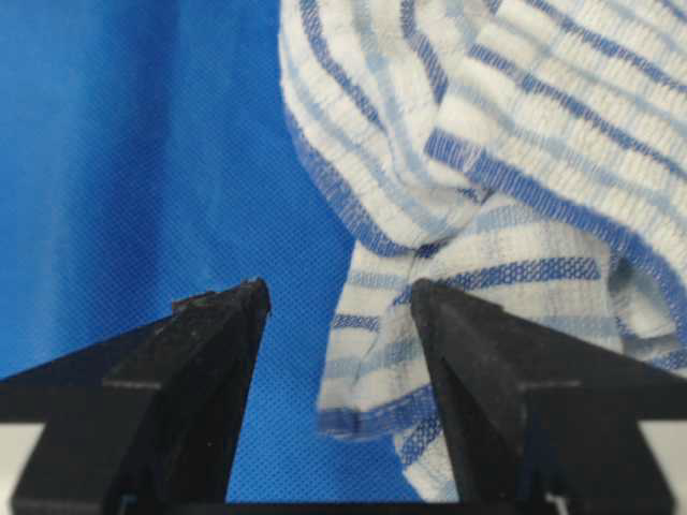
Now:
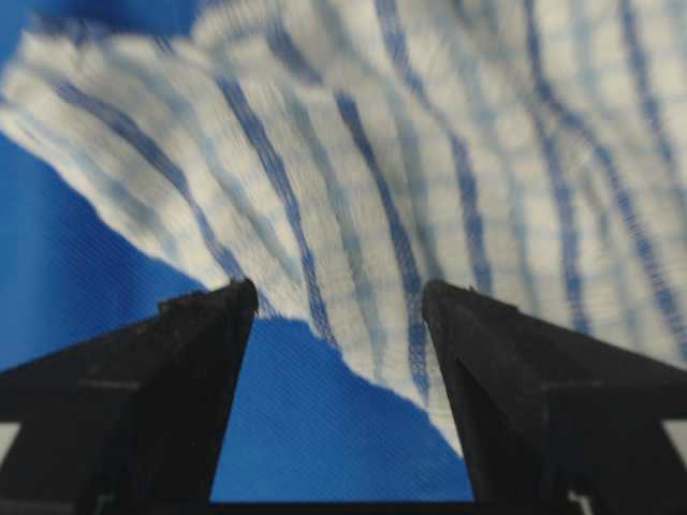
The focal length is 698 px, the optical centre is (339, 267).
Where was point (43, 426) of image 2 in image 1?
on the gripper
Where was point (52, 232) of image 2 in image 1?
hidden
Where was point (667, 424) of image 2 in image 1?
on the gripper
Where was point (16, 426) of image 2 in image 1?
on the gripper
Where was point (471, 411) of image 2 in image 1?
on the gripper
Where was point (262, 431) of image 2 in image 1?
out of view
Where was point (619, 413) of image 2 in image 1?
on the gripper
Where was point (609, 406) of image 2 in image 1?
on the gripper
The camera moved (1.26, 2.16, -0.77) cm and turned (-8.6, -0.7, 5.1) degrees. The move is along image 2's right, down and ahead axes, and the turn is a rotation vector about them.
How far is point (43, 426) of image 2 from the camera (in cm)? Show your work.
Same point in image 1: it moves with the camera, so can't triangulate
Estimated depth ≈ 7.4 cm
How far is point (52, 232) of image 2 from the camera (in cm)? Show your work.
Same point in image 1: hidden, so can't triangulate
Estimated depth ≈ 20.0 cm
